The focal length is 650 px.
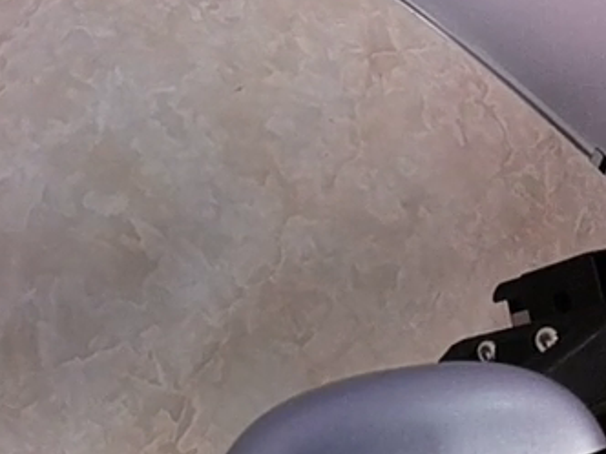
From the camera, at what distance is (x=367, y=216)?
407 millimetres

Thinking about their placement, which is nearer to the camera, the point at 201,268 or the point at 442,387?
the point at 442,387

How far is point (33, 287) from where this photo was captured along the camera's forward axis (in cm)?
32.1

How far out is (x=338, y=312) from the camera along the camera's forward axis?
369 mm

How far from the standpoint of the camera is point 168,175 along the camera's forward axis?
37.7cm

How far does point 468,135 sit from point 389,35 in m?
0.103

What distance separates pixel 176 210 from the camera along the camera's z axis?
14.49 inches

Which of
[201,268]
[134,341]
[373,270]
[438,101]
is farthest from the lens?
[438,101]

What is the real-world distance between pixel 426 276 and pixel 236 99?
0.552ft

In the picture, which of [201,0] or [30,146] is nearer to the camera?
[30,146]

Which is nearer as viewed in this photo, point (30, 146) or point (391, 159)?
point (30, 146)

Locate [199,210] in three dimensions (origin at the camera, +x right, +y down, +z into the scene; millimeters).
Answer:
(-60, -10, 373)

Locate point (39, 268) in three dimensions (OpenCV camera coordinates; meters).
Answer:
(-0.142, 0.022, 0.327)

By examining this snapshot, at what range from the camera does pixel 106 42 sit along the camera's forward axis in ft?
1.351

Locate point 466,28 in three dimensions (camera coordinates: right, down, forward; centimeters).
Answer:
(15.9, -19.3, 59.6)

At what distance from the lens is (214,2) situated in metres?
0.458

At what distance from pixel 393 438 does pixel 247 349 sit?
0.267 metres

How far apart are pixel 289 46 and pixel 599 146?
32.5cm

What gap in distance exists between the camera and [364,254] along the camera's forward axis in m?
0.393

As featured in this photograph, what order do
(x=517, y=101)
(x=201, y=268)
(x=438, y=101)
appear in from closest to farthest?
(x=201, y=268)
(x=438, y=101)
(x=517, y=101)

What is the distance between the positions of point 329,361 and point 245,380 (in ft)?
0.162

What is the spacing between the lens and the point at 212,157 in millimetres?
393
